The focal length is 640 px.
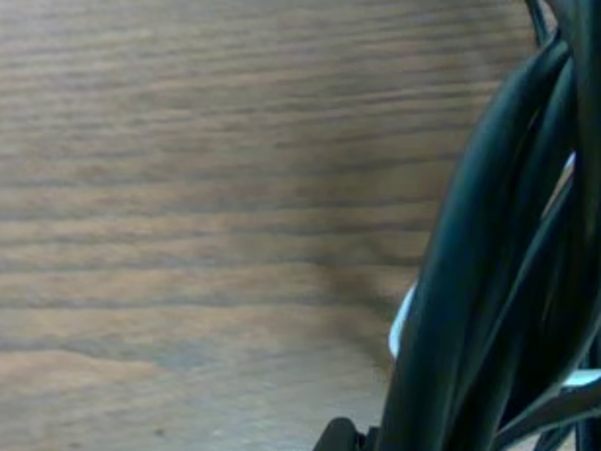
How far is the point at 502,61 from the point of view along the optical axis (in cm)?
24.7

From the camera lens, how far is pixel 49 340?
0.243 metres

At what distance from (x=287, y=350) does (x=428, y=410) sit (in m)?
0.173

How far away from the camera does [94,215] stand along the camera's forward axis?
0.825 feet

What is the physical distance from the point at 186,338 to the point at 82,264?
4.8 centimetres

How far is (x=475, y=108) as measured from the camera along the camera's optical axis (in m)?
0.244

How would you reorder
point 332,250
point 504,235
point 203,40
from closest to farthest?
point 504,235, point 332,250, point 203,40

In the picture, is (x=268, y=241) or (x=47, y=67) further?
(x=47, y=67)

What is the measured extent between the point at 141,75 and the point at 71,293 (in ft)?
0.288

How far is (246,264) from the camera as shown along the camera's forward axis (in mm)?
241

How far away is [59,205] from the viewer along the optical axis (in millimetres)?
254

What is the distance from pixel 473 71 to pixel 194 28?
113mm

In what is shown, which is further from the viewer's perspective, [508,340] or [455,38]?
[455,38]

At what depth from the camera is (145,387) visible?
0.235 meters

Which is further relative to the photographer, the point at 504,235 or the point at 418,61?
the point at 418,61

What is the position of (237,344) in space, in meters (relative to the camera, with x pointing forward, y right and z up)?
(0.235, -0.022, -0.043)

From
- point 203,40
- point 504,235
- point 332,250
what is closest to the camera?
point 504,235

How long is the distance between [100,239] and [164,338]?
4.5 cm

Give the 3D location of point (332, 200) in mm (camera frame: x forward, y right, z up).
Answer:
(242, 13, 10)

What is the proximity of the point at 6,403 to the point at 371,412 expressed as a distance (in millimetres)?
128

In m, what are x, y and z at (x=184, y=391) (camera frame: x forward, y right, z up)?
(0.233, -0.040, -0.059)

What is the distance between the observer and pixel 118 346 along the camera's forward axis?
24.0 cm

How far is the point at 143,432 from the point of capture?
0.232 m
